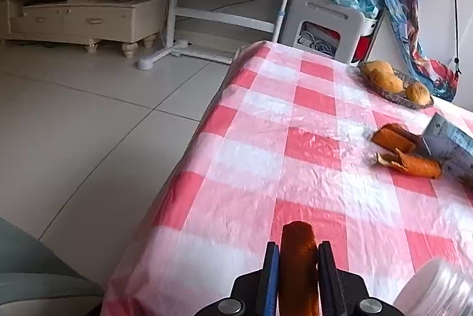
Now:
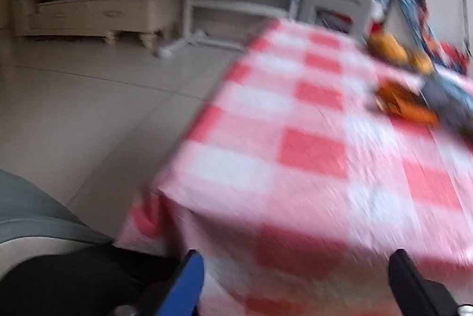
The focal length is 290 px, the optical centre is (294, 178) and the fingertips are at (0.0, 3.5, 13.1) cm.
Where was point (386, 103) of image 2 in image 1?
[386, 155]
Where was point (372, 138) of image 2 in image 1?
[373, 205]
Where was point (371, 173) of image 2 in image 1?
[373, 256]
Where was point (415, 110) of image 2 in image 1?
[417, 162]
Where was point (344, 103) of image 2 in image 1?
[341, 158]
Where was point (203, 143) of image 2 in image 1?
[181, 230]
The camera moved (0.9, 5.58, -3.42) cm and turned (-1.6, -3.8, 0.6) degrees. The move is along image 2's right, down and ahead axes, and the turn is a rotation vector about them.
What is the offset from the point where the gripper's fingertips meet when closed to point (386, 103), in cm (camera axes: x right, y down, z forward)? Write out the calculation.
In image 1: (386, 155)
Lens distortion: too large to triangulate
Depth ≈ 33.2 cm
Right of the camera ≈ 11.1 cm
Down from the camera ≈ -9.1 cm
Offset = (right, down, depth) − fingertips = (11.1, -9.1, 33.2) − (0.0, 3.5, 13.1) = (11.1, -12.6, 20.1) cm
Would closing now pinch that exact spot? no
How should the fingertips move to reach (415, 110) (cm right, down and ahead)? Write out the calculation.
In image 1: (417, 162)
Lens distortion: too large to triangulate
Depth ≈ 32.2 cm
Right of the camera ≈ 14.6 cm
Down from the camera ≈ -8.3 cm
Offset = (right, down, depth) − fingertips = (14.6, -8.3, 32.2) − (0.0, 3.5, 13.1) = (14.6, -11.8, 19.1) cm
Would closing now pinch that exact spot? no
